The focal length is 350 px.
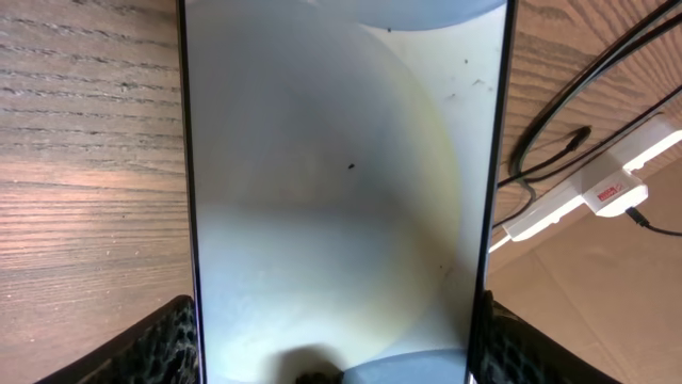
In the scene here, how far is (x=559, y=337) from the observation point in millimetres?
764

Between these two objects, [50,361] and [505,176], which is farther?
[505,176]

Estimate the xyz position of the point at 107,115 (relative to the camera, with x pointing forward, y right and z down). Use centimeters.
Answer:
(10.9, -7.5, -2.4)

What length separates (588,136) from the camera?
0.965ft

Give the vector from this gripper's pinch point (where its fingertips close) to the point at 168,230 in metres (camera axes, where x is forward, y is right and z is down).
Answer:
(0.076, -0.085, -0.015)

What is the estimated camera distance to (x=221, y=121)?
7.6 cm

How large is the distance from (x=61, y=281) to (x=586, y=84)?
0.320 metres

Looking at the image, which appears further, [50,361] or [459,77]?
[50,361]

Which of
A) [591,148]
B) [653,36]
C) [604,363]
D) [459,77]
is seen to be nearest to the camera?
[459,77]

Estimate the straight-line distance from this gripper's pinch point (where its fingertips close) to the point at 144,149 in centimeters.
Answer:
9.2

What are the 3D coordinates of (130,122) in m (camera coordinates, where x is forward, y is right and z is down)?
(0.114, -0.070, -0.023)

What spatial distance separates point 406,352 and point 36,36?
0.400 ft

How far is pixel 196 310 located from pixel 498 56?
3.69 inches

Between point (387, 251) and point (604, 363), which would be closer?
point (387, 251)

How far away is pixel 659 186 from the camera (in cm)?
64.2

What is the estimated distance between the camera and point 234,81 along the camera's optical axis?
74 millimetres

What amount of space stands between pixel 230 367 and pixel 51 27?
0.318 ft

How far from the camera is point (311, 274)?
0.085m

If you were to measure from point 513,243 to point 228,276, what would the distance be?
0.655m

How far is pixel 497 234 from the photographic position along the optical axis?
478 mm

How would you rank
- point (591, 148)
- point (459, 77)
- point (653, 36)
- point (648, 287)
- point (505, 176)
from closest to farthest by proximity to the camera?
point (459, 77) → point (653, 36) → point (505, 176) → point (591, 148) → point (648, 287)

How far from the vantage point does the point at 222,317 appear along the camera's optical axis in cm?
8.8

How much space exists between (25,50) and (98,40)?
1.6 cm

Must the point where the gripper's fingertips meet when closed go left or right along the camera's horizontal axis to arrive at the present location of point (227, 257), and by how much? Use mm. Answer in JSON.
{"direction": "left", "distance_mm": 27}

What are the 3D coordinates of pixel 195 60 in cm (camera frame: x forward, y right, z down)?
(7.2, -3.1, -2.8)

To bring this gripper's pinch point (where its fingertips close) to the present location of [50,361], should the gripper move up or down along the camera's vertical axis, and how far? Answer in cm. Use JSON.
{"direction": "down", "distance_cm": 8.3}

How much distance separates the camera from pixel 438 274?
0.276ft
